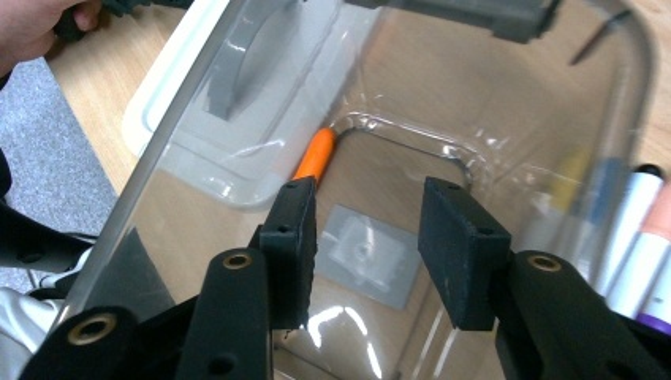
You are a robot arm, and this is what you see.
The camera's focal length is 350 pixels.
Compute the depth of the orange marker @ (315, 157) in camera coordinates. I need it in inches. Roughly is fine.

About 10 in from the camera.

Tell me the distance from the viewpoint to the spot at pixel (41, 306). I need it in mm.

The spot at pixel (41, 306) sits about 291 mm away.

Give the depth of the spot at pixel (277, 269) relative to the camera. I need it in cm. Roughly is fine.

Around 8 cm.

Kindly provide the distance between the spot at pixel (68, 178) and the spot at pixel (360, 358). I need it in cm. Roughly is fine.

Around 122 cm.

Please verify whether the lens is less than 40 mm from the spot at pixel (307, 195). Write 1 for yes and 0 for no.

0

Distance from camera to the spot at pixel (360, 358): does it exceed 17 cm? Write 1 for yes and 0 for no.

1

